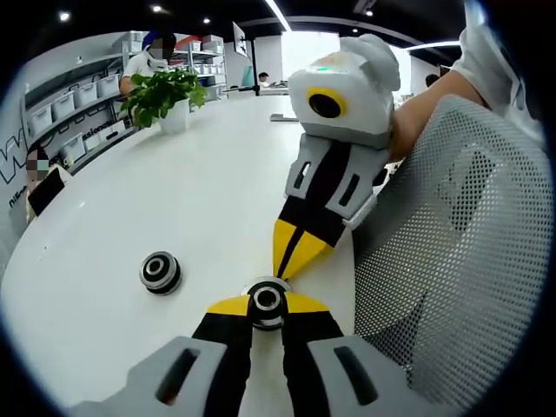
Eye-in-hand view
(1) How far away does the spot at [271, 113] sit from the point where this was shot?
Solution: The camera is separated from the spot at [271, 113] by 71.4 centimeters.
(2) How far away does the spot at [205, 267] sit from the point where this was shot?
Solution: The camera is separated from the spot at [205, 267] by 16.8 centimeters.
(3) How far away does the spot at [228, 206] sit from the point where this was shot?
Solution: The camera is separated from the spot at [228, 206] by 24.0 centimeters.
(4) How far away does the spot at [244, 234] sit from the point where this was shot?
Solution: The camera is separated from the spot at [244, 234] by 20.0 centimeters.
